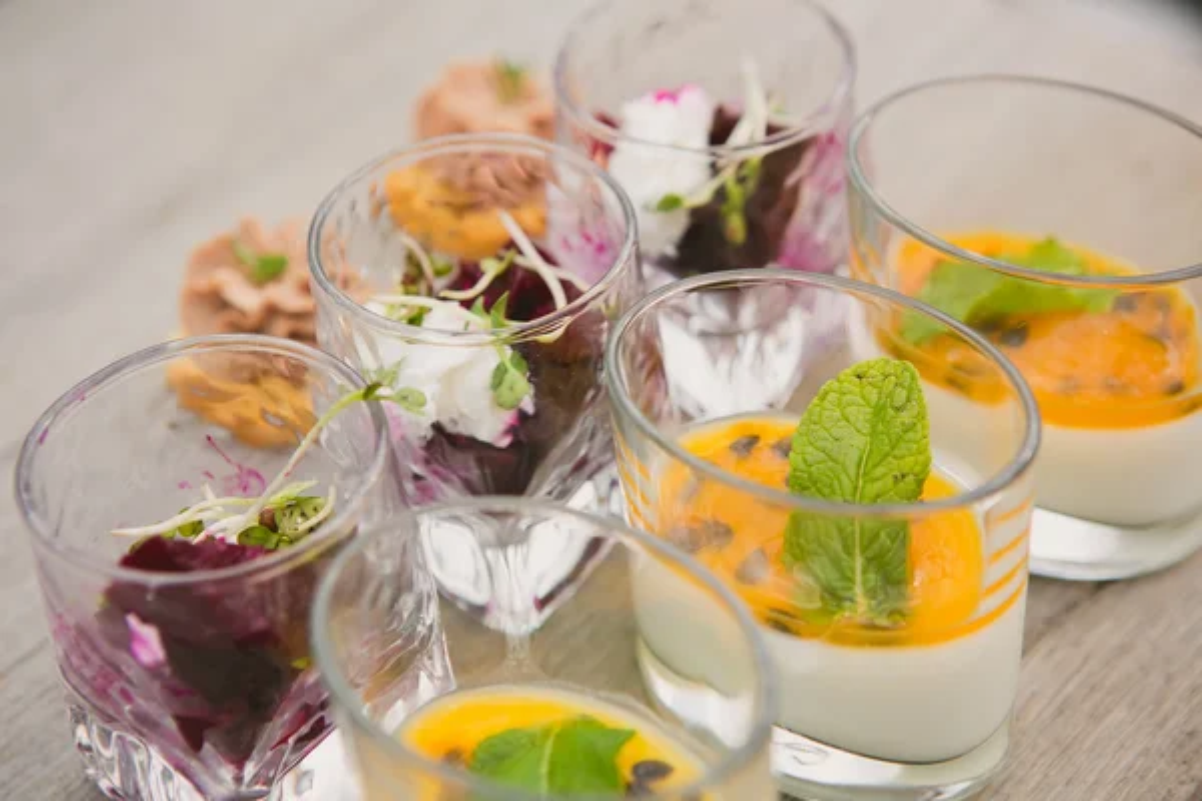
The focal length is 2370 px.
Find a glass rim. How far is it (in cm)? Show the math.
Location: (798, 499)
Edge pixels: (606, 347), (1038, 447)
Size in pixels = √((1038 − 606)² + (447 − 347)²) = 443 px
Actual size ≈ 6.9 cm
Distance = focal length × actual size / size in pixels = 2370 × 6.9 / 443 = 36.9 cm
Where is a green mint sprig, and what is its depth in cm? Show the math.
Location: (858, 471)
Edge pixels: (844, 619), (874, 359)
Size in pixels = √((874 − 844)² + (619 − 359)²) = 262 px
Actual size ≈ 4.2 cm
Distance = focal length × actual size / size in pixels = 2370 × 4.2 / 262 = 38.0 cm
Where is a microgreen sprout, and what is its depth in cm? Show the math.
Location: (281, 493)
Edge pixels: (137, 537), (421, 393)
Size in pixels = √((421 − 137)² + (537 − 393)²) = 318 px
Actual size ≈ 5.2 cm
Distance = focal length × actual size / size in pixels = 2370 × 5.2 / 318 = 38.8 cm
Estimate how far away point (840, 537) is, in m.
0.36
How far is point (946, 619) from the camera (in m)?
0.37
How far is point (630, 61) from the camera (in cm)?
52.2
